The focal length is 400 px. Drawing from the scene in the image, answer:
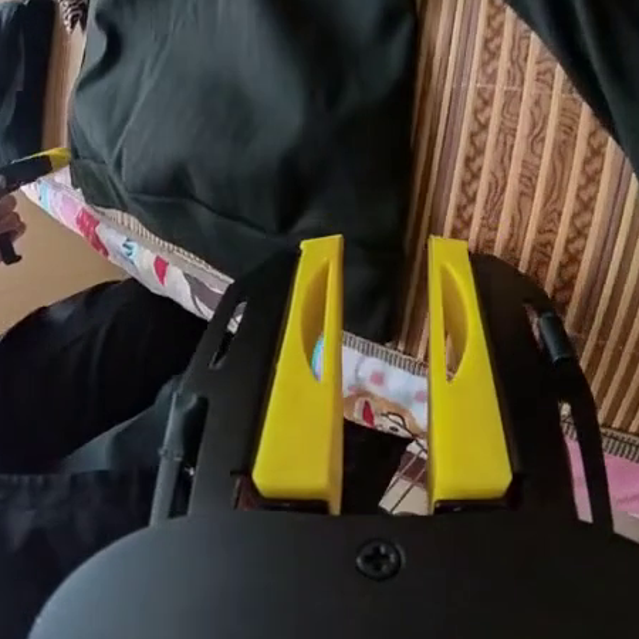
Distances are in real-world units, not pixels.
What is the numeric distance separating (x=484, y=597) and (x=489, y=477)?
0.022 metres

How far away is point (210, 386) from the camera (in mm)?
81

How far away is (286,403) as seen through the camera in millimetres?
77

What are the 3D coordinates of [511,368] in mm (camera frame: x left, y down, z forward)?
(-39, 11, 76)

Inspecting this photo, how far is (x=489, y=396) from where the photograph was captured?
7.2cm

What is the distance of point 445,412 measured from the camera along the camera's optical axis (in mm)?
72

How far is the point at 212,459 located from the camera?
70 mm

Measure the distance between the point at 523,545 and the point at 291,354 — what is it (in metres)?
0.057

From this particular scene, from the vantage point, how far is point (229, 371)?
3.28 inches

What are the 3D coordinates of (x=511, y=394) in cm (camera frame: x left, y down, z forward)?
(-3.7, 1.6, 7.2)

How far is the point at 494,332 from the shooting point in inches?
3.26

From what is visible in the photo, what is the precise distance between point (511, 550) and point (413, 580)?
0.014 meters

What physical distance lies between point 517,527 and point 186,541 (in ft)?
0.156

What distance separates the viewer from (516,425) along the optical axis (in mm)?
67

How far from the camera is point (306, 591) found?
0.047m

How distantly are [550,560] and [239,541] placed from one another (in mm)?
44

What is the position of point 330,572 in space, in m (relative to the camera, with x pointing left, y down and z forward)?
(-0.001, 0.035, 0.049)
